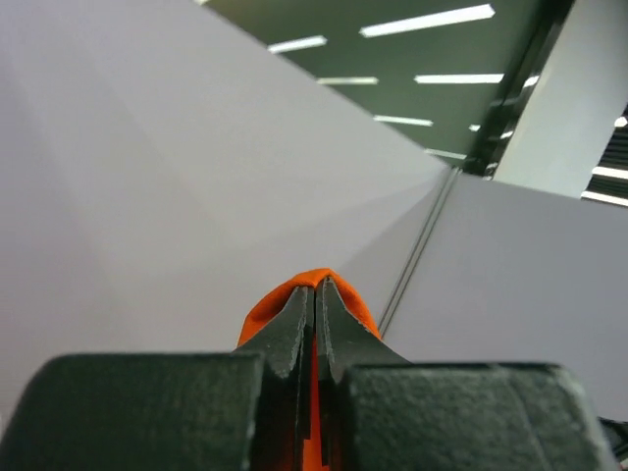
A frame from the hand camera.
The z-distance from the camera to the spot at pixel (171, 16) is 66.2 centimetres.
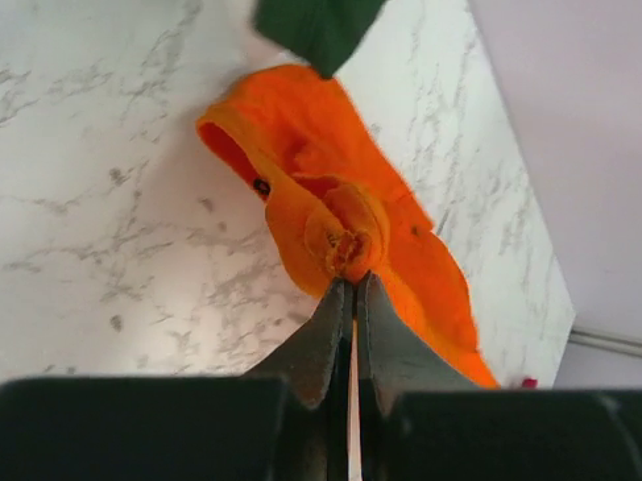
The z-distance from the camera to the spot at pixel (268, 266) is 39.0 centimetres.
